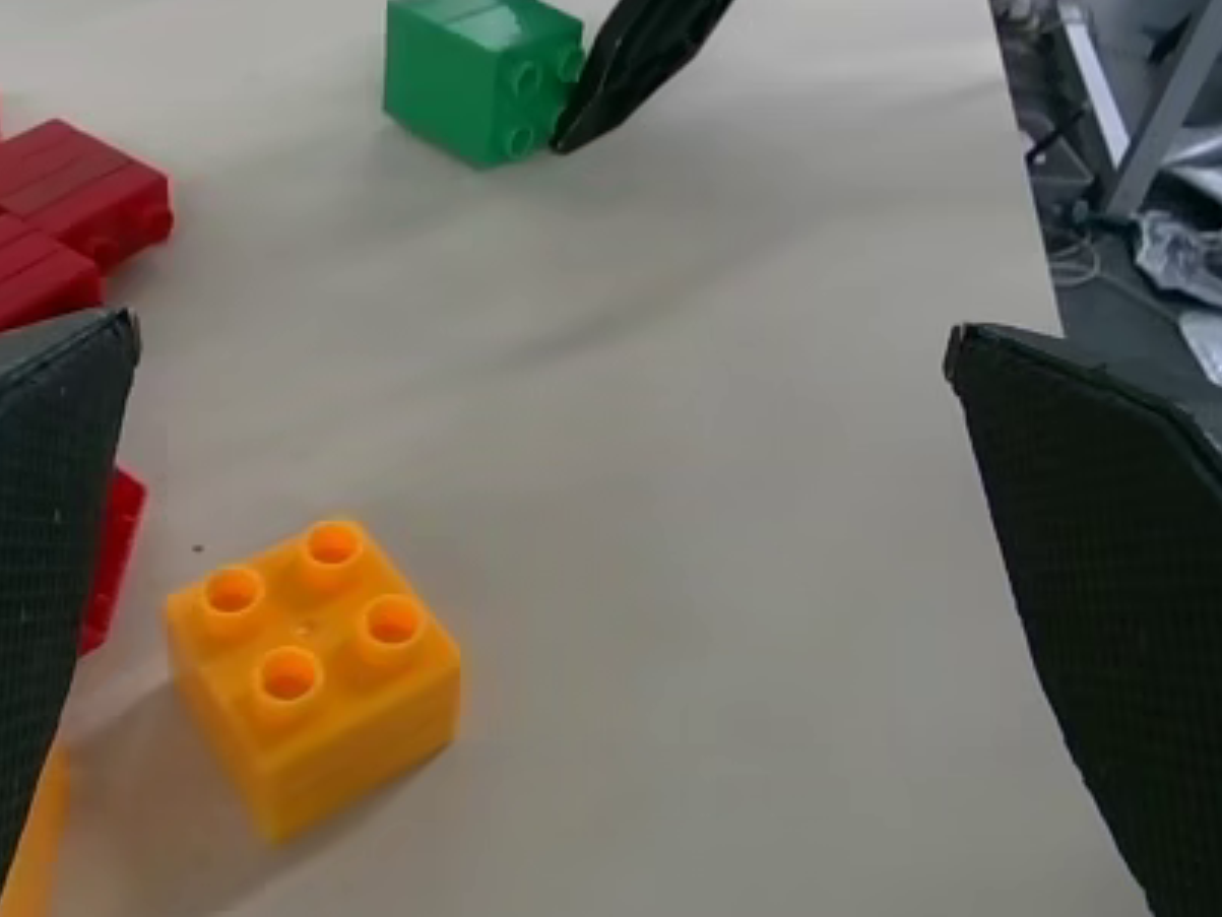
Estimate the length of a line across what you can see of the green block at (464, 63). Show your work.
Actual span ~ 4.8 cm
Edge pixels: (386, 27), (563, 110)
Apparent span = sqrt((563 - 386)**2 + (110 - 27)**2) = 195 px
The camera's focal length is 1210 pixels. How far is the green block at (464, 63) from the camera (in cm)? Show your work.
Depth = focal length * actual span / apparent span = 1210 * 4.8 / 195 = 29.8 cm
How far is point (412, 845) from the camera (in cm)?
15.3
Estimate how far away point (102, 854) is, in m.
0.151
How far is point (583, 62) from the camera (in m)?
0.294
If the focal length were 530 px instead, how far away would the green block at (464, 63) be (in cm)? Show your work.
Depth = focal length * actual span / apparent span = 530 * 4.8 / 195 = 13.0 cm
